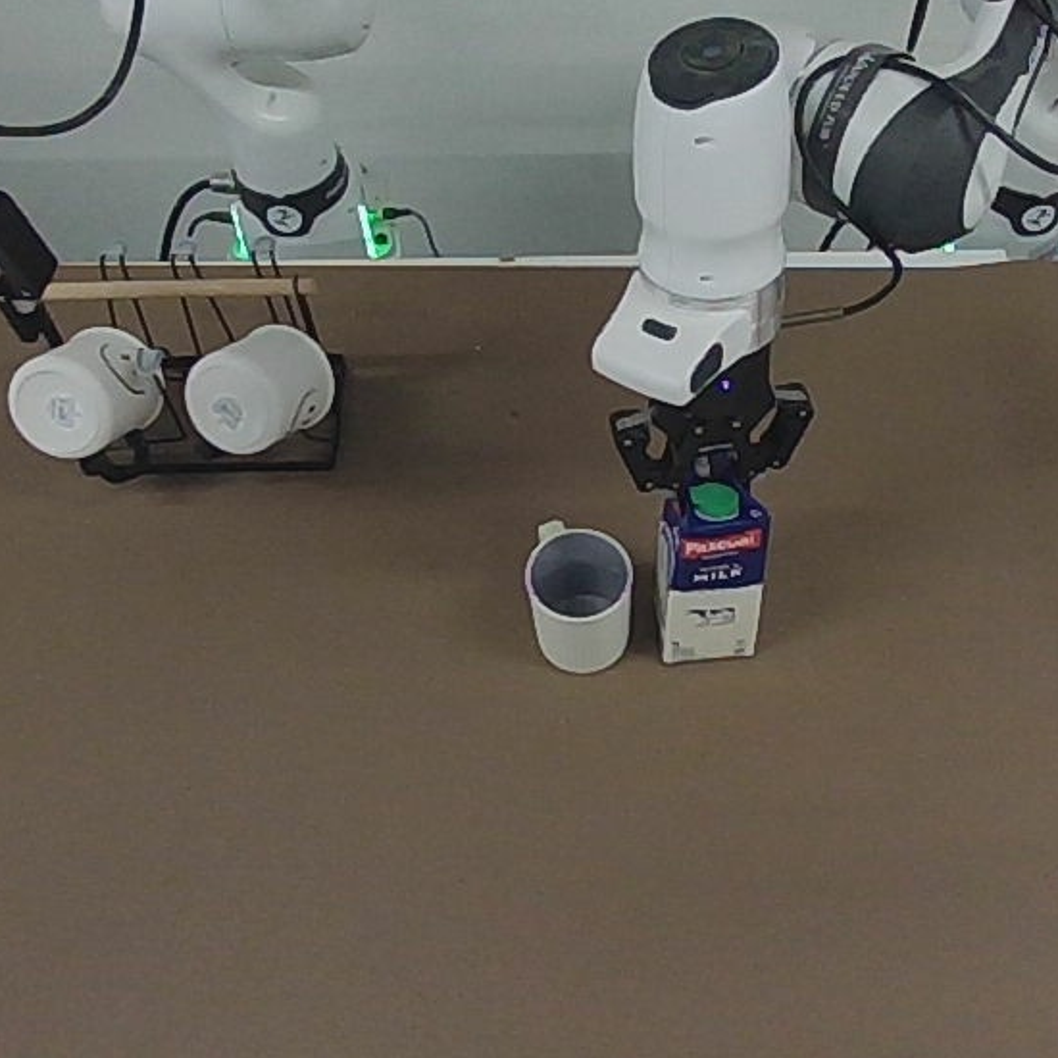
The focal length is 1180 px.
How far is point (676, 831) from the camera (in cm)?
89.4
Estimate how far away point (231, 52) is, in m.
1.115
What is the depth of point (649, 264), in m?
0.681
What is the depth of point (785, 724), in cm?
94.5
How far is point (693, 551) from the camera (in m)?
0.843
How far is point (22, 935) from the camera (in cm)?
83.8
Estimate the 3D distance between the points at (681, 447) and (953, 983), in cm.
42.5
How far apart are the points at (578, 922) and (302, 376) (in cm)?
49.1
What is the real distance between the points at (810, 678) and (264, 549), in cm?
48.7
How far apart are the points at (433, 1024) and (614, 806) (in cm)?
19.6
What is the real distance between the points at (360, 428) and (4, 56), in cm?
105.1
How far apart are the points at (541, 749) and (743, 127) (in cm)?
52.6
